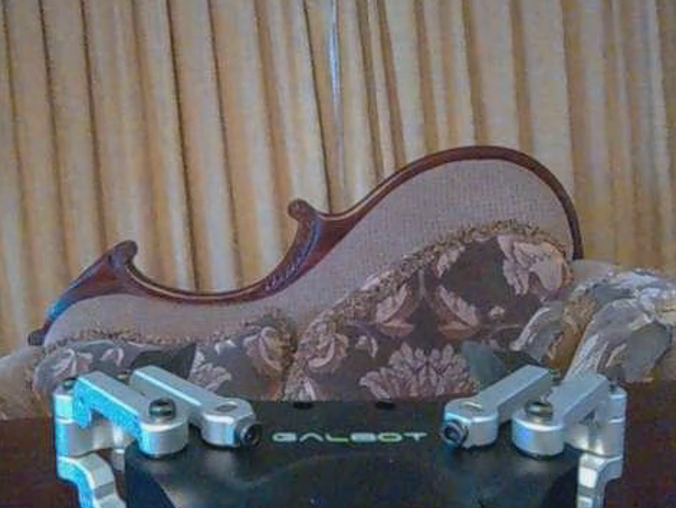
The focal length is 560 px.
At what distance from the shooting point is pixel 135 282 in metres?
1.728

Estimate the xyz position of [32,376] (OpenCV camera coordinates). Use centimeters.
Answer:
(-82.2, 33.0, 147.7)

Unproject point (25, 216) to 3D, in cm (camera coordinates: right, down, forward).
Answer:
(-130.1, -15.4, 224.9)

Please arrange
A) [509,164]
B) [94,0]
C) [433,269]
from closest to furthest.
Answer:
1. [433,269]
2. [509,164]
3. [94,0]

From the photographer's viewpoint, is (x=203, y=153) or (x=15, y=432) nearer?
(x=15, y=432)

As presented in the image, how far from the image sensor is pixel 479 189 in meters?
1.628

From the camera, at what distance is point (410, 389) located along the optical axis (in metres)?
1.372

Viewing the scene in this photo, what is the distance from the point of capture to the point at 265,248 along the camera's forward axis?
2.244 metres

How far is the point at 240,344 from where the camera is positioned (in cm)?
149.6

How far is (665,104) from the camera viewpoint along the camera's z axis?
211.5 cm

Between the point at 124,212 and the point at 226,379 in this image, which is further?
the point at 124,212

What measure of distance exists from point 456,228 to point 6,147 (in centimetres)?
183.7

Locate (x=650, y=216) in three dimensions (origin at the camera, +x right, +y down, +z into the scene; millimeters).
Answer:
(1192, -145, 2210)

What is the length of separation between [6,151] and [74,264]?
0.540 m

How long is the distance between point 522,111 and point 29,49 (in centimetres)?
197.7

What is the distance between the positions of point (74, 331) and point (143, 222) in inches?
26.99

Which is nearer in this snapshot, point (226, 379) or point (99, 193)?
point (226, 379)

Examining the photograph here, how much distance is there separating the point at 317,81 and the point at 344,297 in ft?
3.253

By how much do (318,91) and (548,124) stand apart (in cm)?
88.9

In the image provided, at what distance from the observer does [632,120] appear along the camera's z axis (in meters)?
2.181

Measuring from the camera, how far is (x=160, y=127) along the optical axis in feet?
7.119

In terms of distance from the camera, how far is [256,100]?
7.068 ft

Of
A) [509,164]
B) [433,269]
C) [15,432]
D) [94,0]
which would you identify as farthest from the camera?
[94,0]
